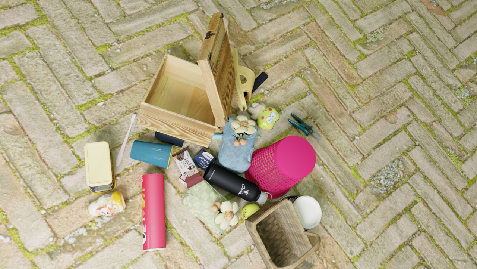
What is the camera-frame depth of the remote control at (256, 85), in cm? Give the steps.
Edges: (266, 73), (244, 95)
Actual size across the line of sight ≈ 11.8 cm
Size in pixels = sqrt((266 - 244)^2 + (95 - 73)^2) = 31 px
Focal length ≈ 340 px
Depth = focal length * actual size / size in pixels = 340 * 11.8 / 31 = 129.4 cm
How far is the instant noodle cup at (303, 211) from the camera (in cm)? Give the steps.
Edges: (288, 195), (315, 226)
Actual size across the line of sight ≈ 13.5 cm
Size in pixels = sqrt((315 - 288)^2 + (226 - 195)^2) = 41 px
Depth = focal length * actual size / size in pixels = 340 * 13.5 / 41 = 112.0 cm
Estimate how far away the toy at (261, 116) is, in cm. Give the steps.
Edges: (248, 107), (274, 125)
Actual size across the line of sight ≈ 11.3 cm
Size in pixels = sqrt((274 - 248)^2 + (125 - 107)^2) = 32 px
Depth = focal length * actual size / size in pixels = 340 * 11.3 / 32 = 120.1 cm
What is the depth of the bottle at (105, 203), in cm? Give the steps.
Edges: (86, 212), (124, 199)
Actual size across the line of sight ≈ 11.7 cm
Size in pixels = sqrt((124 - 86)^2 + (212 - 199)^2) = 40 px
Depth = focal length * actual size / size in pixels = 340 * 11.7 / 40 = 99.4 cm
